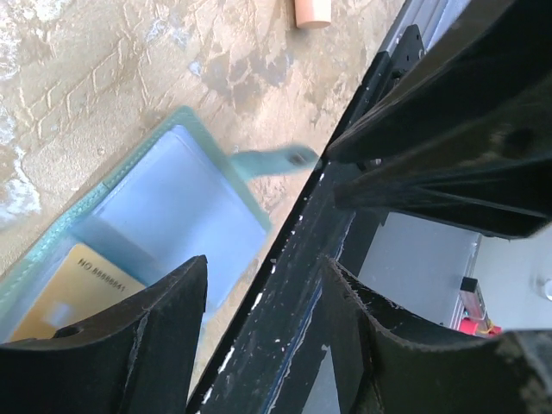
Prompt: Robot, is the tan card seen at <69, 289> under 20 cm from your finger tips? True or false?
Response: true

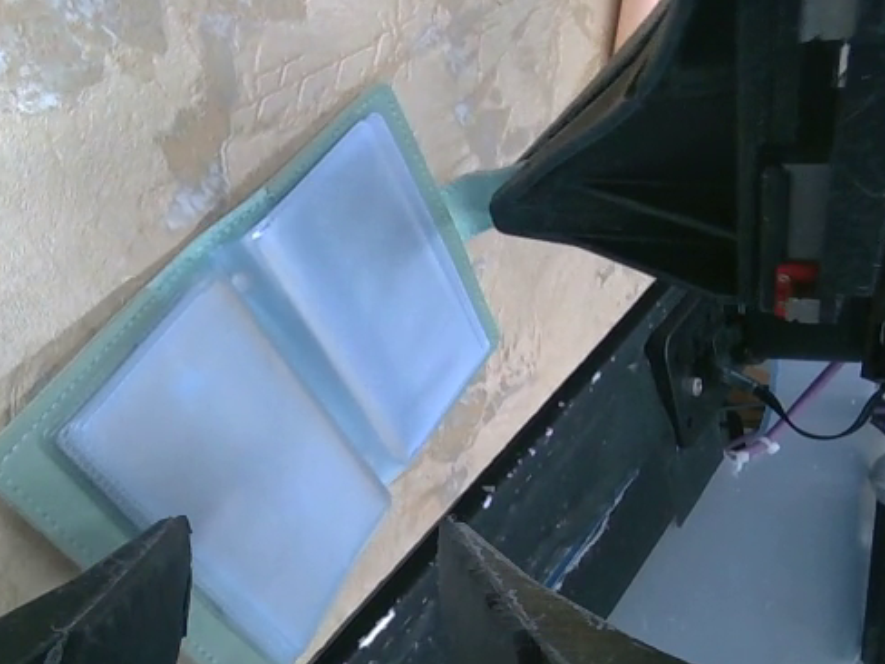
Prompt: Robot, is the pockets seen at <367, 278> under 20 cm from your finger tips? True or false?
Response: true

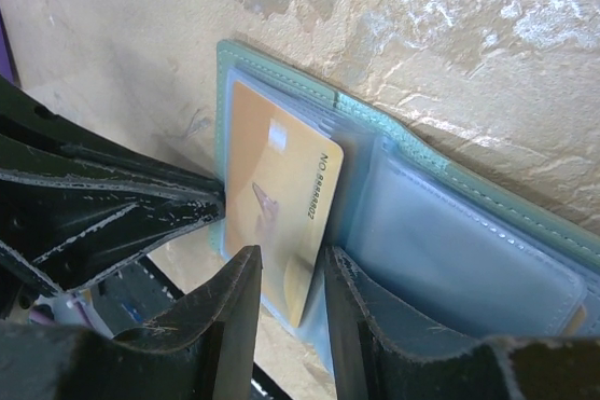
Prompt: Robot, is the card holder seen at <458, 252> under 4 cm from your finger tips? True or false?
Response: false

